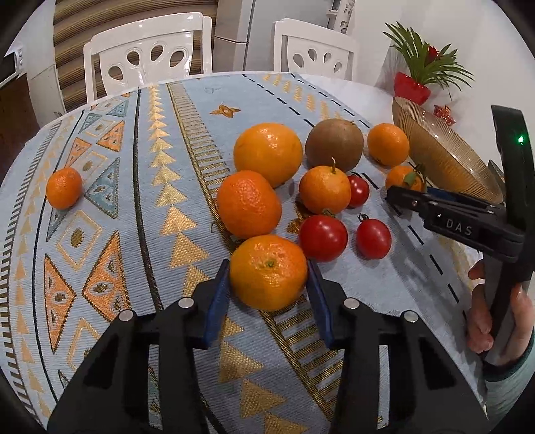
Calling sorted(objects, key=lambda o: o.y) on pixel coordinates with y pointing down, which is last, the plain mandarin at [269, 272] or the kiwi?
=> the plain mandarin
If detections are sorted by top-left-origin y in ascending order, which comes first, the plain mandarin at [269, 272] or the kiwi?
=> the kiwi
